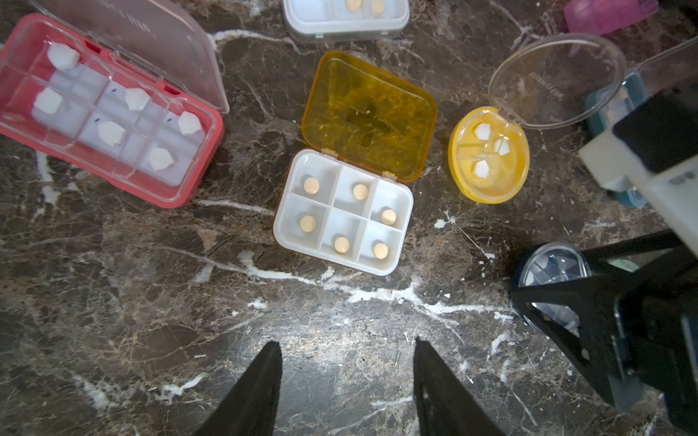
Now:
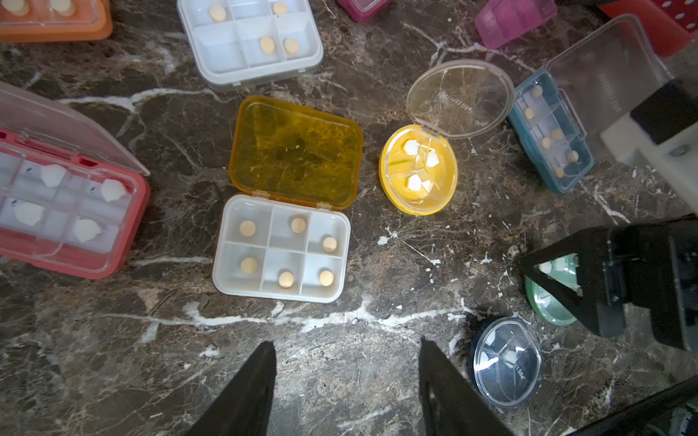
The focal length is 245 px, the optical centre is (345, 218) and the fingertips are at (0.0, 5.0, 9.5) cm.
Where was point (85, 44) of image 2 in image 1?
out of view
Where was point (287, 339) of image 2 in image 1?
[333, 305]
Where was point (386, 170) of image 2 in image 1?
[456, 151]
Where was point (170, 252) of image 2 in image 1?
[233, 197]
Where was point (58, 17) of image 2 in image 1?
out of view
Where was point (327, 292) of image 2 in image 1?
[380, 265]
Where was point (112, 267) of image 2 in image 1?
[181, 200]
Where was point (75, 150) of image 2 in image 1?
[161, 76]
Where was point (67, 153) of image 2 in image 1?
[152, 78]
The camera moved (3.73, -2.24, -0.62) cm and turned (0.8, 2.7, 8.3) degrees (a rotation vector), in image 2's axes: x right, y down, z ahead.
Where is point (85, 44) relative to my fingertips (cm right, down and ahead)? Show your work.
Same point in image 1: out of view, so can't triangulate
Depth by eye ≈ 16.9 cm
Right of the camera ≈ -18.0 cm
Down from the camera ≈ -11.3 cm
Offset = (right, down, depth) − fingertips = (-18.0, -11.3, 16.9) − (0.0, 5.0, 9.5) = (-18.0, -16.3, 7.4) cm
Between the fingers? no
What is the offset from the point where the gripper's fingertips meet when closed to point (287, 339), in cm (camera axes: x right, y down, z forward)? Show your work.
Same point in image 1: (333, 305)
Lens distortion: small
Corrected for the turn = (333, 305) rotated by (-0.8, -2.7, -8.3) degrees = (334, 311)
Disparity in x = 334 − 287 = 47 px
Pixels from centre = 334 − 345 = -11 px
Depth = (focal length × move right − pixels from centre × move ahead) ÷ disparity = (245 × 3.73 − (-11) × (-0.62)) ÷ 47 = (913.85 − 6.82) ÷ 47 = 907.03 ÷ 47 = 19.3 cm
Right of the camera ≈ -4.5 cm
Down from the camera ≈ 8.9 cm
Offset = (right, down, depth) − fingertips = (-4.5, 8.9, 19.3) − (0.0, 5.0, 9.5) = (-4.5, 3.9, 9.8) cm
Between the fingers? no
